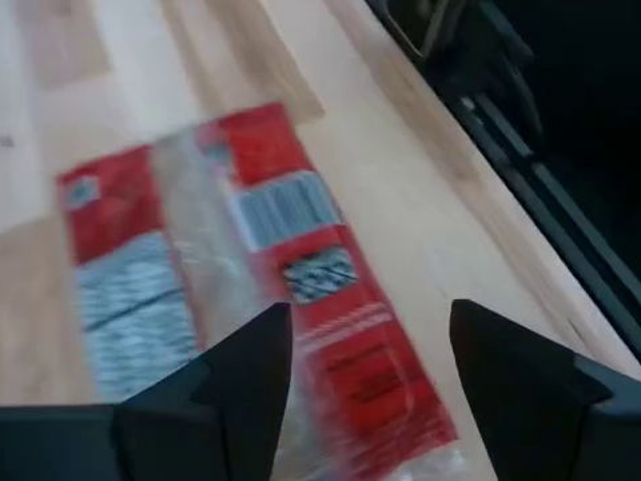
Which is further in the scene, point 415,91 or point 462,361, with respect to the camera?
point 415,91

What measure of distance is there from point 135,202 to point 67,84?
0.100 meters

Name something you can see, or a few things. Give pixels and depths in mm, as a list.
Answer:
- bag [234, 267]: 168 mm

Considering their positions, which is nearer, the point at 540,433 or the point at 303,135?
the point at 540,433

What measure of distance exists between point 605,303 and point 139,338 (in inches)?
7.32

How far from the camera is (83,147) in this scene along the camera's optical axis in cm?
21.4

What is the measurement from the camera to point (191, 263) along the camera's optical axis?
169mm

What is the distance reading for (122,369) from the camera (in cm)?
14.9

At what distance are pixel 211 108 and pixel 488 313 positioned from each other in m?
0.183

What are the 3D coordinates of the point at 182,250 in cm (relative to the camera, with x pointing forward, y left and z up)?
(17.2, 5.5, -0.4)

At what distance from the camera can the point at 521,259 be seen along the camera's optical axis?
0.187 m

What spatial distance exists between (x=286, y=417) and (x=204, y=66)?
0.192 m

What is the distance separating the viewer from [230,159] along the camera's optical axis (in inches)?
8.02

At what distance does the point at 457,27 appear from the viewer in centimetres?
20.0

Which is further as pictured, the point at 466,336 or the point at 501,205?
the point at 501,205

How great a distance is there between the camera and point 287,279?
0.546ft

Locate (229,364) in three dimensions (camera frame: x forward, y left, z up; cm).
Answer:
(7.2, 1.5, -2.1)

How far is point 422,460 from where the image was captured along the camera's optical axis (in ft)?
0.481
